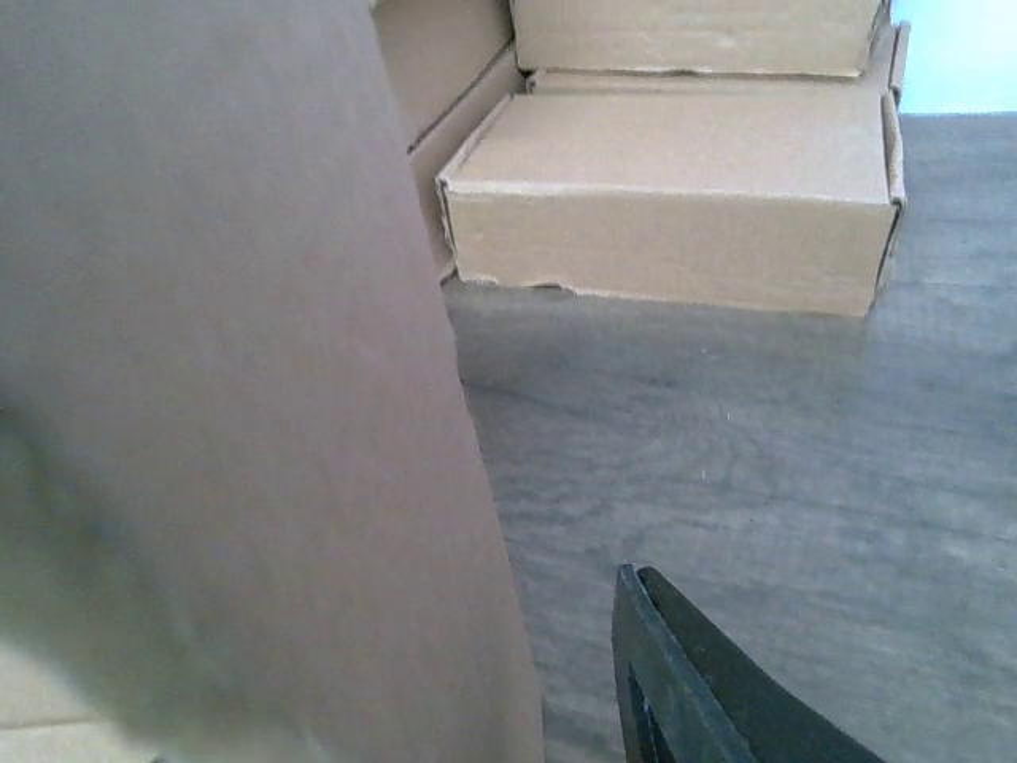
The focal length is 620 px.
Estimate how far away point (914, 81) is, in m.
0.38
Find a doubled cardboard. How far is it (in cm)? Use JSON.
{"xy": [439, 43], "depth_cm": 28.2}
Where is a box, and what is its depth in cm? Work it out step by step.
Position in the image: (580, 35)
Edges: (517, 38), (873, 38)
Span in the image = 873 − 517 = 356 px
Real span ≈ 17.6 cm
Depth = focal length × real span / span in the image = 620 × 17.6 / 356 = 30.7 cm
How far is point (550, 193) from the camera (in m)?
0.26
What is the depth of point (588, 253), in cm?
26.9
